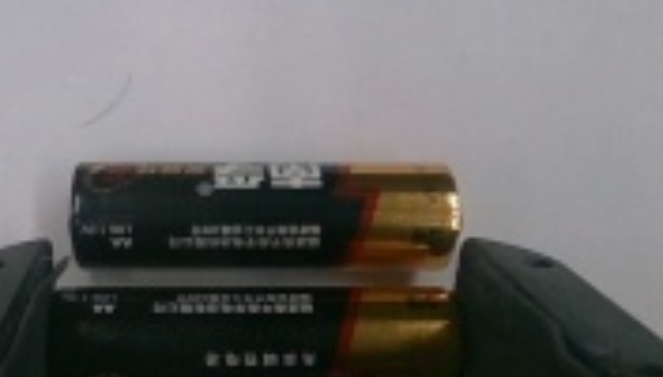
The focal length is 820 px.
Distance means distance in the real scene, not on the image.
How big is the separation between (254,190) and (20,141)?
3.7cm

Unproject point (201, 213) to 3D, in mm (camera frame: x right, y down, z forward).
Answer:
(-16, 3, 102)

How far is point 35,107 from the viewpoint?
0.12 m

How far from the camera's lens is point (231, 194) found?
0.10 meters

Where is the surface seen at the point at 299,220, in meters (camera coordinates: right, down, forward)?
(-0.004, 0.004, 0.103)

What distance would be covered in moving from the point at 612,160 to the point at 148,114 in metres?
0.07

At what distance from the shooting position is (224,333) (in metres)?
0.09

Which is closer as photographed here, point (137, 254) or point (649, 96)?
point (137, 254)

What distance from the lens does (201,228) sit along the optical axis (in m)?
0.10

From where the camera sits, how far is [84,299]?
0.09 m

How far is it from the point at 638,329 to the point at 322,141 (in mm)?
57

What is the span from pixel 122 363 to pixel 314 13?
6.5cm

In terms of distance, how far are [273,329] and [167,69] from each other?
0.05 meters

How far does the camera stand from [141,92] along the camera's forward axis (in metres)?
0.12

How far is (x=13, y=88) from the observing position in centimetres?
11.6

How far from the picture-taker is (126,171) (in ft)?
0.34

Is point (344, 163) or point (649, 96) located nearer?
point (344, 163)

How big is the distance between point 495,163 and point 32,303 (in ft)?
0.24

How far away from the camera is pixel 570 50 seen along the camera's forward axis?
13.2 cm

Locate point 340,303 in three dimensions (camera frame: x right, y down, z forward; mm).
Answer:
(1, 12, 89)
